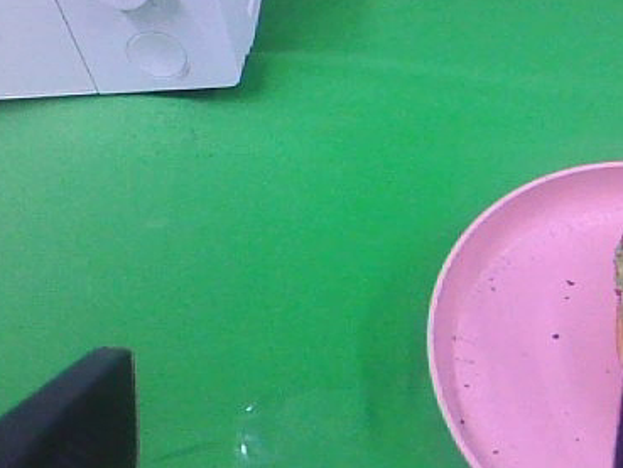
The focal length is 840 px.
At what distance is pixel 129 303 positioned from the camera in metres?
0.46

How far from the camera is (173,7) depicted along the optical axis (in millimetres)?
485

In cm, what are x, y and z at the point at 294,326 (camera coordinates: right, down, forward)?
(-0.8, 4.7, 43.1)

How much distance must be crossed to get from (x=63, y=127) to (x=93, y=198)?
69mm

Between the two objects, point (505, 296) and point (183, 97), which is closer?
point (505, 296)

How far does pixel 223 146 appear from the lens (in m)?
0.52

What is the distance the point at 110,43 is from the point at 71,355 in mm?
186

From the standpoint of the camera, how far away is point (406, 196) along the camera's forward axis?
473mm

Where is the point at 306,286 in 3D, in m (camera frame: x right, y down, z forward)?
(-0.002, 0.027, 0.445)

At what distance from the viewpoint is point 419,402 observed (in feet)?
1.30

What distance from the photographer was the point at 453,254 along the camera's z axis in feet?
1.35

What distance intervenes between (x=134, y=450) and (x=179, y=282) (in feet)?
1.12

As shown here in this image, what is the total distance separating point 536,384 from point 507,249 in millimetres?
74

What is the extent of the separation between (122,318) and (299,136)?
0.495 ft

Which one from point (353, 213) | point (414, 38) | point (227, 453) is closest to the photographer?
point (227, 453)

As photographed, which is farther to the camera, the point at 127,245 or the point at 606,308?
the point at 127,245

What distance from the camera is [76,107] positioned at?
1.827 ft

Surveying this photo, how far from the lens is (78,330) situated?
0.45 m

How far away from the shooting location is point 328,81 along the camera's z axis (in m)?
0.54

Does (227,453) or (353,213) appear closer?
(227,453)

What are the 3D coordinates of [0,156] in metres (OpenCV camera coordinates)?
(-0.190, -0.048, 0.539)

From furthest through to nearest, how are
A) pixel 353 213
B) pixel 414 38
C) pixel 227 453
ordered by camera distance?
pixel 414 38
pixel 353 213
pixel 227 453

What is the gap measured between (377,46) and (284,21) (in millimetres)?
73
